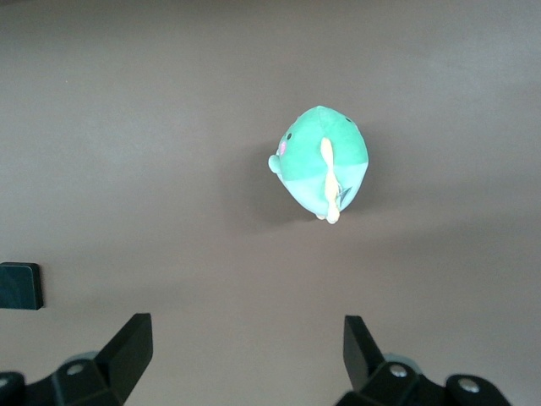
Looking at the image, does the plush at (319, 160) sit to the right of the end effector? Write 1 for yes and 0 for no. 1
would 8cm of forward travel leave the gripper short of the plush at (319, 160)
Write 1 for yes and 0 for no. 1
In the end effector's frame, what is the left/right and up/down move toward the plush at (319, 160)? right by 6.3cm and up by 8.4cm
